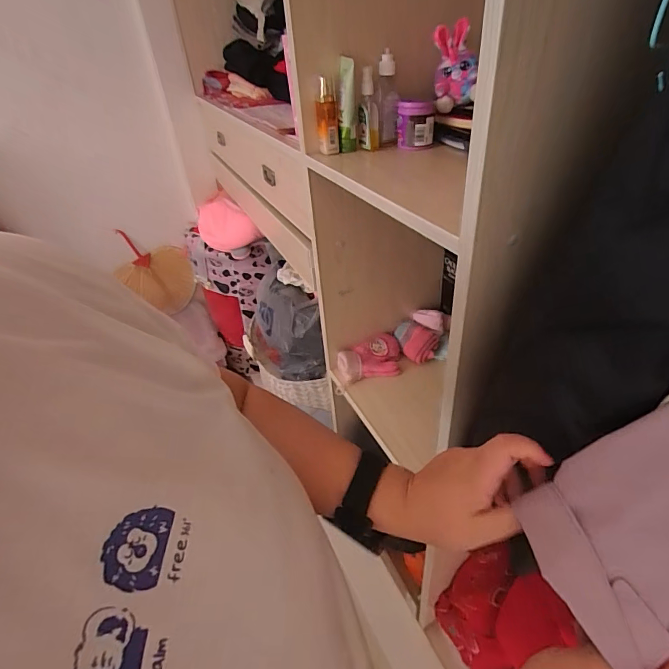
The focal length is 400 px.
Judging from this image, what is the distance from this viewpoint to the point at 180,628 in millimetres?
198

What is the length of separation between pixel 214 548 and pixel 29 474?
0.094 m

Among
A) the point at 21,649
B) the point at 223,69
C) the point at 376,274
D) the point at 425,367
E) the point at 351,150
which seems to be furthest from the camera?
the point at 223,69

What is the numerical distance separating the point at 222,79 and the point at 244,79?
0.411ft

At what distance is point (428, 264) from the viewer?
3.118 feet

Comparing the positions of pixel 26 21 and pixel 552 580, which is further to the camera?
pixel 26 21

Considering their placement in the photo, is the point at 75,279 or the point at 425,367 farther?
the point at 425,367

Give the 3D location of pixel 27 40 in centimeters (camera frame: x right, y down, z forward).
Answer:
(-76.7, -74.7, 102.8)

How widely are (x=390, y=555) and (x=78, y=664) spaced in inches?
41.09

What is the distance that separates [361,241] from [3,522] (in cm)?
73.1

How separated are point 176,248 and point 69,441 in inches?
62.28

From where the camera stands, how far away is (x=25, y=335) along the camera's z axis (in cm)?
19.7

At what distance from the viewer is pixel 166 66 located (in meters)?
1.350

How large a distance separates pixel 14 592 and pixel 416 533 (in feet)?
0.893

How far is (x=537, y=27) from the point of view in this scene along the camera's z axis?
11.40 inches

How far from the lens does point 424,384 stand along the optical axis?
96.1 centimetres

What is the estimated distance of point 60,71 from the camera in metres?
1.085

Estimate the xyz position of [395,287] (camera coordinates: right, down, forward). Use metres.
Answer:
(0.151, -0.116, 0.946)

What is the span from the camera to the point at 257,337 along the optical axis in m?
1.202

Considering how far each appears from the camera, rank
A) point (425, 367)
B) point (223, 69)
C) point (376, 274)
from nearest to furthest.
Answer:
point (376, 274) < point (425, 367) < point (223, 69)

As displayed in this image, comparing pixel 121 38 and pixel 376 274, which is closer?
pixel 376 274

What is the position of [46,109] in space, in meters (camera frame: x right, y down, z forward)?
(-0.786, -0.628, 1.139)

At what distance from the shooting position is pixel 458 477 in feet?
1.143
